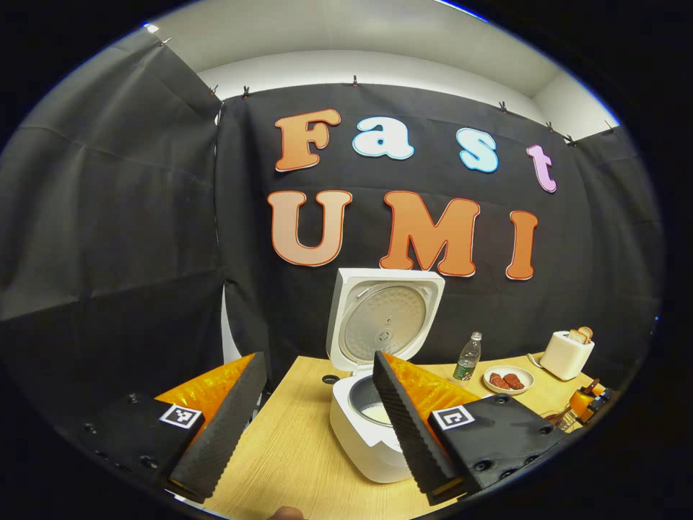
Determine whether the spot at pixel (x=296, y=339) is positioned farther from the camera than the spot at pixel (x=131, y=183). (yes/no) Answer: Yes.
Determine whether the spot at pixel (x=229, y=158) is positioned farther from the camera than the spot at pixel (x=141, y=172). (yes/no) Answer: Yes.
What's the depth of the spot at pixel (x=494, y=233) in this frame? Roughly is fine. Answer: 71 cm.
Are the camera and the spot at pixel (x=322, y=216) separated by more than 50 cm? (yes/no) Answer: Yes.
If I'm looking through this camera, how far away is the spot at pixel (x=423, y=103)? Roughly is fine. Answer: 72 cm.
Estimate the distance that separates the spot at pixel (x=131, y=183) and the spot at pixel (x=494, y=233). Roughly is fine. Answer: 114 cm.
